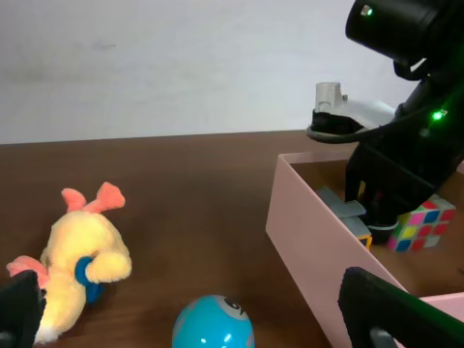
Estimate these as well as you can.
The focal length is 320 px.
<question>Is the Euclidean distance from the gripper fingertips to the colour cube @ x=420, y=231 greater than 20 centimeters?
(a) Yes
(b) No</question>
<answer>a</answer>
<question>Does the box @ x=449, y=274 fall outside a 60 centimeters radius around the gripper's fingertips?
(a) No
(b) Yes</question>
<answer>a</answer>
